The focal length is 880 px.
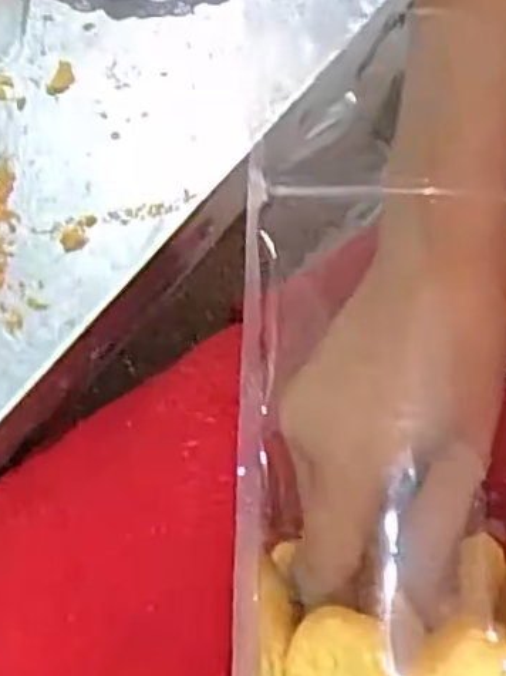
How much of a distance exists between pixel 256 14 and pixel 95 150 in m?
0.110

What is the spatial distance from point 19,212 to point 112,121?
0.208 ft

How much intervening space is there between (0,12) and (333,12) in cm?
17.2

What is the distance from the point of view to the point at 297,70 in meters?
0.426

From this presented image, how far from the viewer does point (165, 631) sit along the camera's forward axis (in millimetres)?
379

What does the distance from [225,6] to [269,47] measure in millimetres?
34

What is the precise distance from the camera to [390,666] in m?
0.288

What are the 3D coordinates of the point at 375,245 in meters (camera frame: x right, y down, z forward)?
(0.043, -0.032, 0.305)

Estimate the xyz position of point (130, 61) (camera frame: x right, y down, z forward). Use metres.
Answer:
(-0.062, -0.137, 0.425)

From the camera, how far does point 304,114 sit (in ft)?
1.382

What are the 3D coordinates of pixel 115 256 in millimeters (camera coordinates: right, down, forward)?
(-63, -38, 404)

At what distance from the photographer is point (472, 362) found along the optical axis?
1.029ft

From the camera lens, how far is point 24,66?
0.426m

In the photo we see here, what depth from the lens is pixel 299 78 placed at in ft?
1.396

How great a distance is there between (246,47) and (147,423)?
19.1 cm

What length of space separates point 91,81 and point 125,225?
0.080 m

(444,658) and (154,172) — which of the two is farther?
(154,172)

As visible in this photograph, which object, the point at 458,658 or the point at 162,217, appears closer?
the point at 458,658

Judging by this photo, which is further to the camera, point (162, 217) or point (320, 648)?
point (162, 217)

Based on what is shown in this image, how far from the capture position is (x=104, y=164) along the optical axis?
41.3 centimetres

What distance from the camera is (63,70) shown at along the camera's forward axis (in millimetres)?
424
